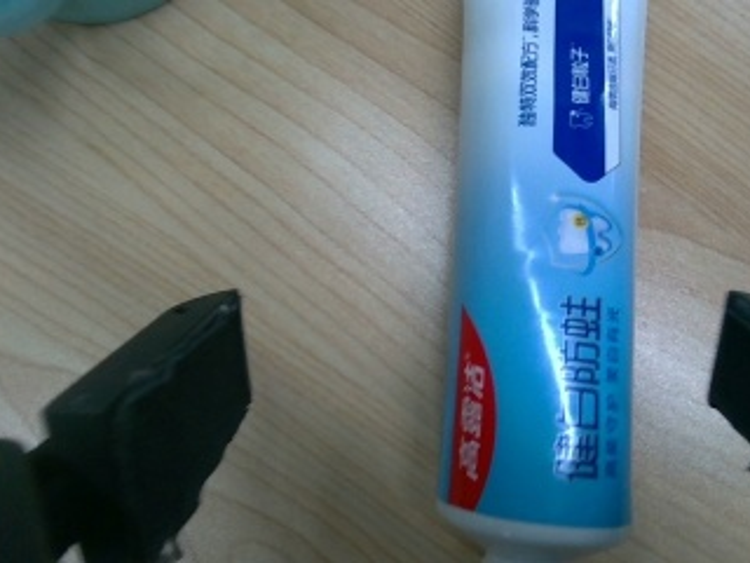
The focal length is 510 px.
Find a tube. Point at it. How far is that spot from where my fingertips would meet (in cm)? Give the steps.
Where the fingertips would meet: at (472, 320), depth ≈ 11.2 cm
Tube: at (547, 292), depth ≈ 9.6 cm
Ahead = object depth − fingertip depth = 9.6 − 11.2 = -1.6 cm
Right of the fingertips ≈ 1.3 cm
Down from the fingertips ≈ -0.6 cm
Distance = √(ahead² + right² + down²) = √((-1.6)² + 1.3² + (-0.6)²) = 2.1 cm
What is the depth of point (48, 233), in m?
0.132
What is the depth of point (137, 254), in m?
0.131
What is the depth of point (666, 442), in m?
0.124
